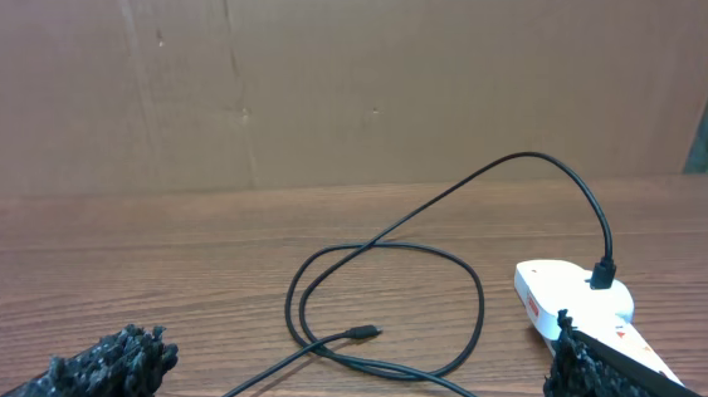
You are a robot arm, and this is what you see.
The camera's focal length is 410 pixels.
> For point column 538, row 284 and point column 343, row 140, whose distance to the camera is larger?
point column 343, row 140
